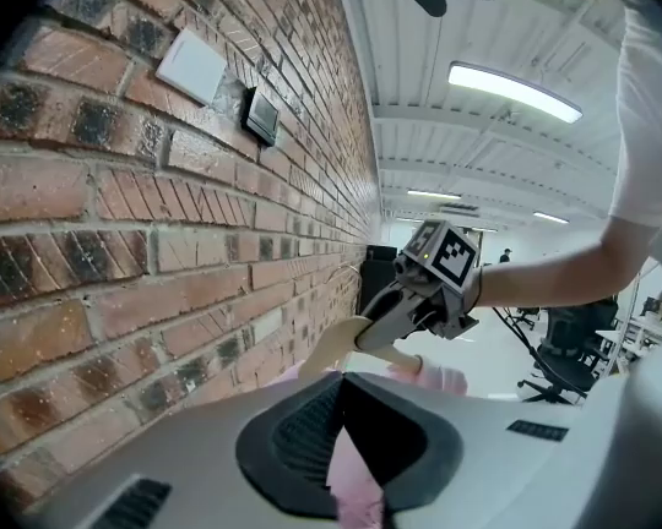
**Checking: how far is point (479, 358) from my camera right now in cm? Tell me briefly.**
Approximately 225 cm.

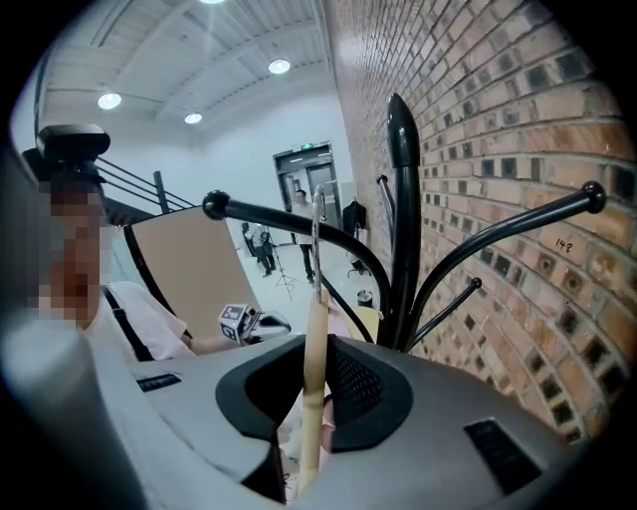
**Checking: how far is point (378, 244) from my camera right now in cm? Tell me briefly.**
Approximately 208 cm.

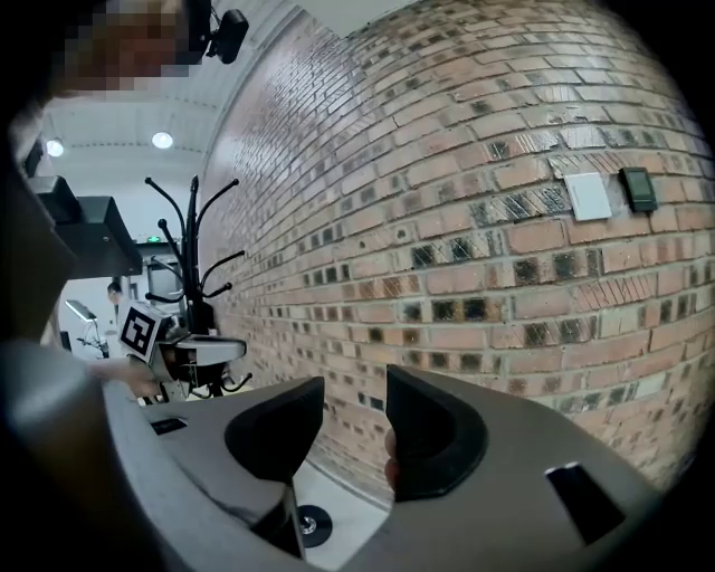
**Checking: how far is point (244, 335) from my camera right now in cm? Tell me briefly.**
Approximately 134 cm.

